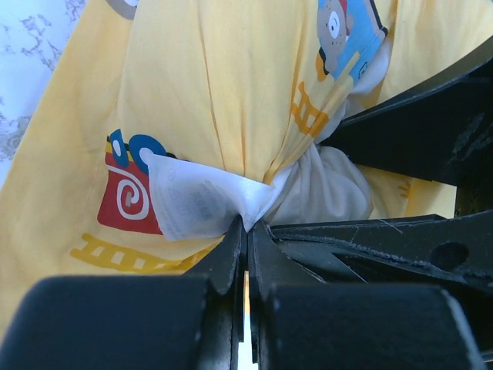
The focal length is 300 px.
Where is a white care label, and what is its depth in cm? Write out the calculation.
Pixel: (197, 200)
Edges: (150, 195), (269, 208)
Span in pixels = √((269 - 150)² + (208 - 195)²) = 120 px
Actual span ≈ 5.2 cm
Distance = focal length · actual span / span in pixels = 300 · 5.2 / 120 = 13.0 cm
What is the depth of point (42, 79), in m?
0.151
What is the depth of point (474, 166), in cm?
14.2
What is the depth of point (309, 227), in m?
0.117
